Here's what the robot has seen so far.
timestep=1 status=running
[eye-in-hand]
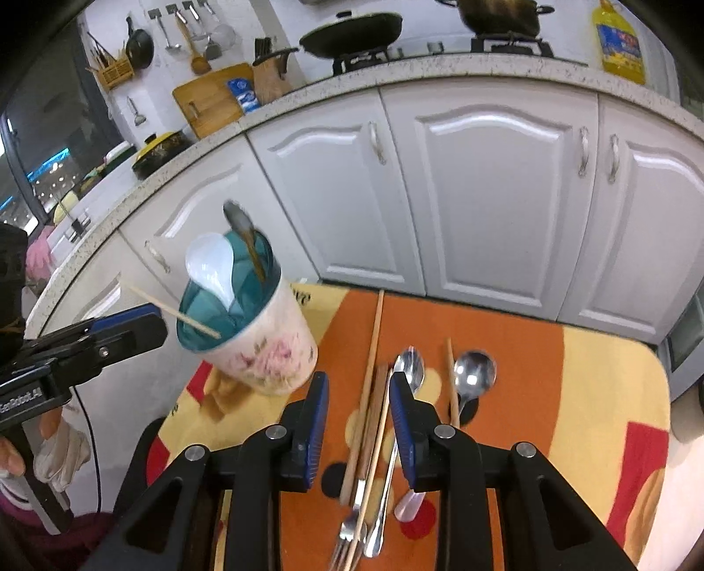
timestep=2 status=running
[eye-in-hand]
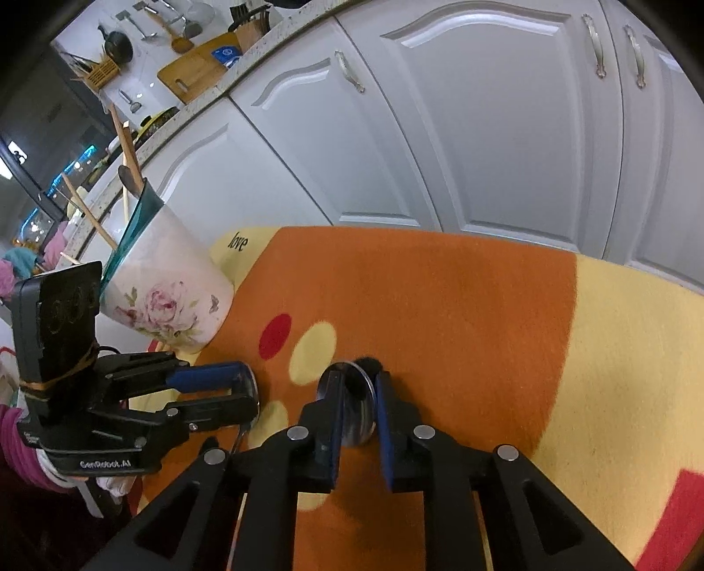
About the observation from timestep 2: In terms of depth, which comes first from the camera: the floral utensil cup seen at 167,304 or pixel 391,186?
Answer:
the floral utensil cup seen at 167,304
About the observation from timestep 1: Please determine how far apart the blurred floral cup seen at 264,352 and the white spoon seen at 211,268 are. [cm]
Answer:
~11.0 centimeters
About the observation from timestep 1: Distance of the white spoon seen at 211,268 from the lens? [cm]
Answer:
~24.8 centimeters
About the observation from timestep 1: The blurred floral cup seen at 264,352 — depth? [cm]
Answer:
~21.7 centimeters
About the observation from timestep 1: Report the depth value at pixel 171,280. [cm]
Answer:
~58.1 centimeters
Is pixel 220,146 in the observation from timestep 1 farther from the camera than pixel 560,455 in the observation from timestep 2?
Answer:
yes
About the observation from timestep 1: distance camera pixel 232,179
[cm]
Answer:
~66.5 centimeters
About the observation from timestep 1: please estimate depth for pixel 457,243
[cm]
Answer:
~65.6 centimeters
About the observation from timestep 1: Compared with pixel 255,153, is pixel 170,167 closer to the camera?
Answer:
yes
